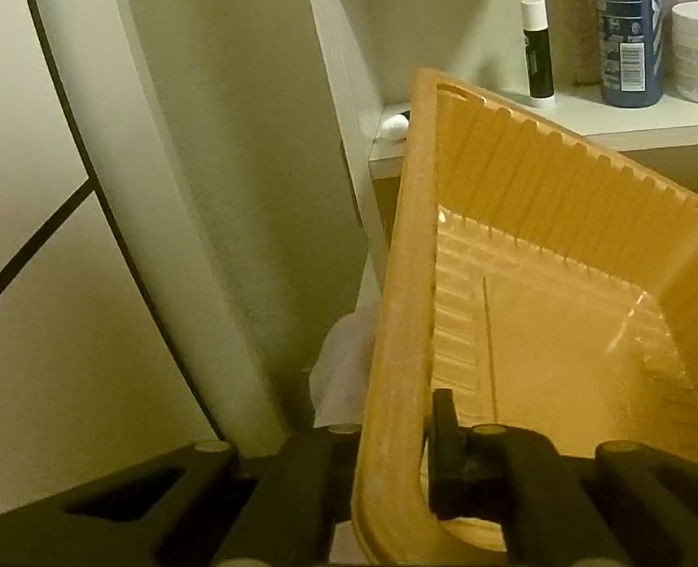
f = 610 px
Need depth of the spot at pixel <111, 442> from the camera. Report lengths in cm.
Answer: That's 45.5 centimetres.
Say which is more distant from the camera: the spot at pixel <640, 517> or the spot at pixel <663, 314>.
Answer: Probably the spot at pixel <663, 314>.
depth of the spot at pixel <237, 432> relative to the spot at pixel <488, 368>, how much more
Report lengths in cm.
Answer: The spot at pixel <237, 432> is 34.6 centimetres farther back.
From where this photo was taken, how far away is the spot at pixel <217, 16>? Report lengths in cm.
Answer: Depth: 42.0 centimetres.
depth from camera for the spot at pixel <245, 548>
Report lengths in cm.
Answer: Close to 6.8 centimetres.
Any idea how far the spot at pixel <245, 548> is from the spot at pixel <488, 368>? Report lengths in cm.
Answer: approx 20.6 centimetres
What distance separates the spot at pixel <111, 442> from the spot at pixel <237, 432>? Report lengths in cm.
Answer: I get 17.1 centimetres.
